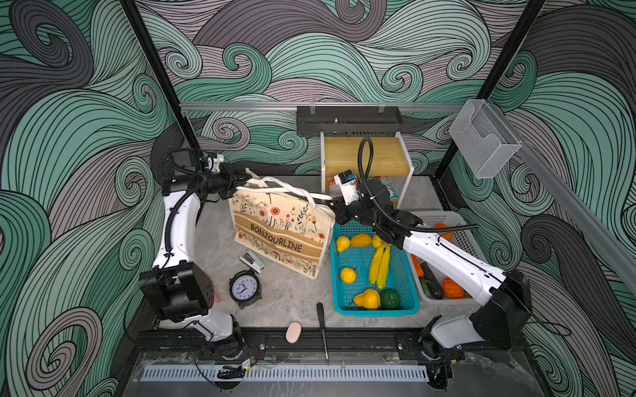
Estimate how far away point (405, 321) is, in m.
0.805
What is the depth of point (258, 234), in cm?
86.0
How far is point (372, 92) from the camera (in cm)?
94.1
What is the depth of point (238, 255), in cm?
95.4
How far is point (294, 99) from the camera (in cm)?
97.4
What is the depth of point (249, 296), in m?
0.826
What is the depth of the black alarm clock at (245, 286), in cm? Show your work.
Edges: (231, 293), (259, 280)
Real size ≈ 10.8 cm
Apparent size = √((259 − 231)² + (293 − 280)²) = 31 px
Focal length ≈ 240 px
Distance from the camera = focal length × real size ÷ apparent size = 240 × 10.8 ÷ 31 = 83.6 cm
